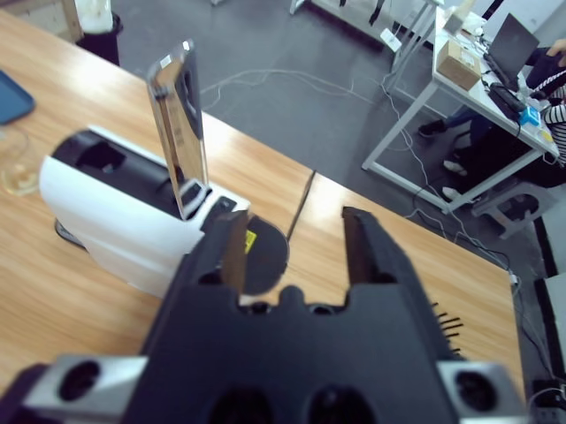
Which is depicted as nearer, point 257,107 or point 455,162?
point 257,107

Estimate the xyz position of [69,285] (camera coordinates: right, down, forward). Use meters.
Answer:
(-0.325, 0.090, 0.382)

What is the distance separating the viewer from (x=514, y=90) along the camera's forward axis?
1.48 m

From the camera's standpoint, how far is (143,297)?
407 mm

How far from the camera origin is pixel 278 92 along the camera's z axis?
6.787ft

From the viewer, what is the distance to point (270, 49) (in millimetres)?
2344

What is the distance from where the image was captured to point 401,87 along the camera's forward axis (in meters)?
2.74

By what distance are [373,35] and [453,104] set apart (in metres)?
1.24

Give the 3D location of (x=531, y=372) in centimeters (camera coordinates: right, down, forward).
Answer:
(145.4, 89.4, 153.1)

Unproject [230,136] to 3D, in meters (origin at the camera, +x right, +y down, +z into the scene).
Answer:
(-0.145, -0.214, 0.634)

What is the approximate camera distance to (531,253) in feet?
6.90

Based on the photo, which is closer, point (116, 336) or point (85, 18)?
point (116, 336)

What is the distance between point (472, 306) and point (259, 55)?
242.1 cm

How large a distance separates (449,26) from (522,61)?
22.55 inches

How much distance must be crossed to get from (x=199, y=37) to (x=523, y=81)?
2.28 meters

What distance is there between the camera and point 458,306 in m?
0.60

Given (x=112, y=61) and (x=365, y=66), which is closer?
(x=112, y=61)

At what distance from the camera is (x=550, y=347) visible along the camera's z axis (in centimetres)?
165.5

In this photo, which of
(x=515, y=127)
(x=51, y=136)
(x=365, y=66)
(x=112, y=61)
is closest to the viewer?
(x=51, y=136)

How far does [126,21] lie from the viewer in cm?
191.4

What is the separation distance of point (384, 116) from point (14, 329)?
268.5cm

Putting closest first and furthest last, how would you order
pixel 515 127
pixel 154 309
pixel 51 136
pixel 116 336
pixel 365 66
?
pixel 116 336, pixel 154 309, pixel 51 136, pixel 515 127, pixel 365 66

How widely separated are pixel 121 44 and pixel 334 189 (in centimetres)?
205.1
